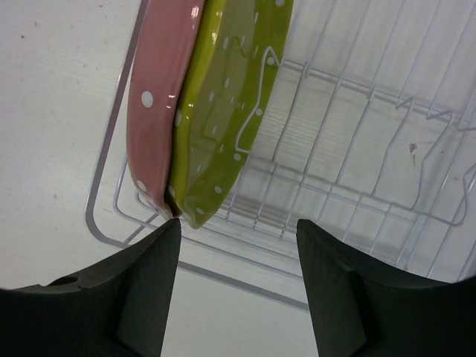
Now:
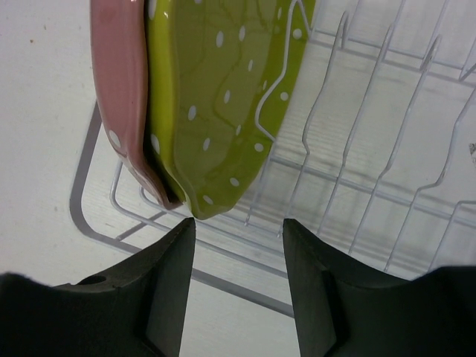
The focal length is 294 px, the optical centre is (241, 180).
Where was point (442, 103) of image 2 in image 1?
[384, 122]
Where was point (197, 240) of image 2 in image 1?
[183, 234]
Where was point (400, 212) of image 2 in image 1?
[349, 209]
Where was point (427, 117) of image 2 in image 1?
[372, 133]
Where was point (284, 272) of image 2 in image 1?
[257, 258]
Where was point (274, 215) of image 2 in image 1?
[249, 212]
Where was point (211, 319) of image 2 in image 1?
[196, 298]
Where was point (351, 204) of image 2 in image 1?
[311, 202]
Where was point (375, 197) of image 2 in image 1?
[330, 197]
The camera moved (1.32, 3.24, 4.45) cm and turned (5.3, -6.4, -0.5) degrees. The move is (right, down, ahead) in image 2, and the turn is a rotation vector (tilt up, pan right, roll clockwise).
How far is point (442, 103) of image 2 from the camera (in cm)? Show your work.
Match in image 1: (384, 122)
Lens distortion: small
Without the rotation = (384, 122) rotated by (-5.3, 6.4, 0.5) degrees = (425, 149)
Disparity in y = 149 - 103 = 46 px
Pixels from centre = 149 - 180 = -31 px
Depth = (focal length * move down - pixels from centre * move ahead) / disparity = (294 * 3.24 - (-31) * 4.45) / 46 = (952.56 - (-137.95)) / 46 = 1090.51 / 46 = 23.7 cm
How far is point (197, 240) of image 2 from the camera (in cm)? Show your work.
Match in image 1: (183, 234)
Lens distortion: small
Without the rotation = (183, 234) rotated by (-5.3, 6.4, 0.5) degrees = (215, 261)
Disparity in y = 261 - 240 = 21 px
Pixels from centre = 261 - 180 = 81 px
Depth = (focal length * move down - pixels from centre * move ahead) / disparity = (294 * 3.24 - 81 * 4.45) / 21 = (952.56 - 360.45) / 21 = 592.11 / 21 = 28.2 cm
